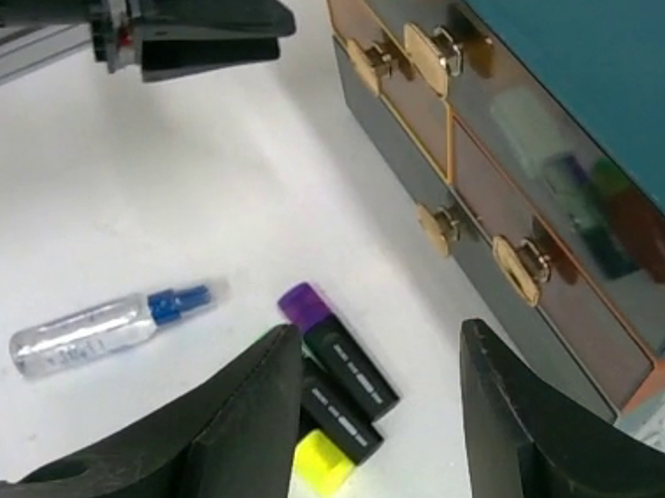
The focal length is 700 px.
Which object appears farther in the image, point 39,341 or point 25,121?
point 25,121

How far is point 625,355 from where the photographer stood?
0.292 meters

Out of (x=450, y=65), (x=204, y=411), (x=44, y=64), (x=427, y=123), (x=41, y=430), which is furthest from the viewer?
(x=44, y=64)

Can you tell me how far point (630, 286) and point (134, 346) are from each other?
1.112 ft

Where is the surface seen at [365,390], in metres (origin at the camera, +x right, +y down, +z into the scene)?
(0.021, 0.087, 0.430)

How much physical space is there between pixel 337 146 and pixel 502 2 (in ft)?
0.912

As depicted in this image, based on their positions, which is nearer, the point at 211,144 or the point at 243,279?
the point at 243,279

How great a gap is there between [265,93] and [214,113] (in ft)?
0.146

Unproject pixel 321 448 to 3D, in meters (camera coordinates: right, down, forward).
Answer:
(-0.006, 0.118, 0.415)

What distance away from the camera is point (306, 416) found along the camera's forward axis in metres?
0.429

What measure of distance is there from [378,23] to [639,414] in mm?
257

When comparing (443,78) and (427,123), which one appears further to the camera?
(427,123)

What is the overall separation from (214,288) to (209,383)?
392 mm

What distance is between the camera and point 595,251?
276mm

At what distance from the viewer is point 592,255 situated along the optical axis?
28.1 cm

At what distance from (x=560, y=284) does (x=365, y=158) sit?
0.243 metres

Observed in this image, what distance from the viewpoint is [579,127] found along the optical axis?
24.3 centimetres

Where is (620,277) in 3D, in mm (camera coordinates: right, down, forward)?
(115, 12, 267)

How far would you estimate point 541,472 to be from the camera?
0.069m

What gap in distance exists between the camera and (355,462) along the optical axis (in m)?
0.413

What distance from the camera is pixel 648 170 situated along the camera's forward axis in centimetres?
22.6

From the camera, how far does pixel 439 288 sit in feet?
1.546

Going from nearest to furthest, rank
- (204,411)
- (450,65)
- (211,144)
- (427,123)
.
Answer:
(204,411) → (450,65) → (427,123) → (211,144)
